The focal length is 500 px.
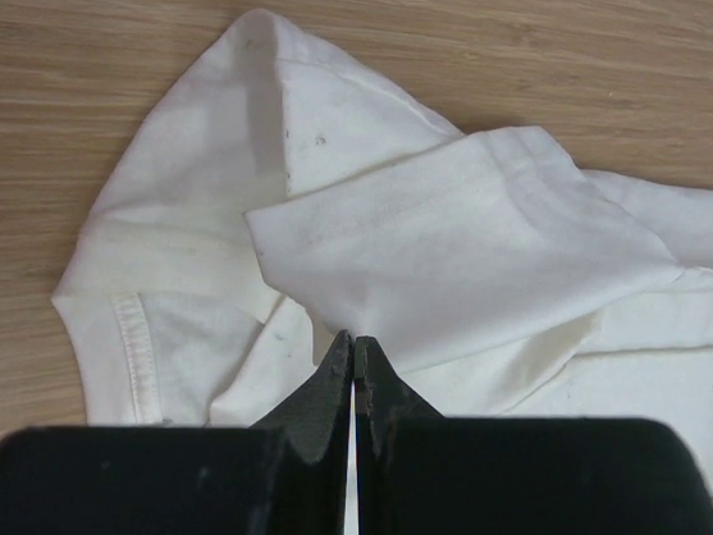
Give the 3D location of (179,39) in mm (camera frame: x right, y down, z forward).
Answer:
(-69, -90, 199)

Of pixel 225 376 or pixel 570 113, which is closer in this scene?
pixel 225 376

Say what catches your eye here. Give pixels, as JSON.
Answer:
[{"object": "sleeve", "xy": [469, 239]}]

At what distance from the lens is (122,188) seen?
19.7cm

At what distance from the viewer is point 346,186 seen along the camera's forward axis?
0.705 ft

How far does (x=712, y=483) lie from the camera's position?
42.5 centimetres

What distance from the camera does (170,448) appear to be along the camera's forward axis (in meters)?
0.033

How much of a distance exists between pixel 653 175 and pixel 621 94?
0.061 m

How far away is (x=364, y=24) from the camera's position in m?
0.229

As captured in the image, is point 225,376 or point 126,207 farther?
point 225,376

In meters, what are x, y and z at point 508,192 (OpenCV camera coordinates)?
(0.074, -0.036, 0.245)

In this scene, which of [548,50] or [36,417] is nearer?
[36,417]

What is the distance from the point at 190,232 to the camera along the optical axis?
21.3cm

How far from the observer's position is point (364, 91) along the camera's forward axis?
0.696ft

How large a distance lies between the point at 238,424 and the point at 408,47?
0.195 meters

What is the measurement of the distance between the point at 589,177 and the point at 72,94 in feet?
0.860

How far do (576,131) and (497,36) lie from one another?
0.076 metres

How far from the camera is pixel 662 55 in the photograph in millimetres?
311
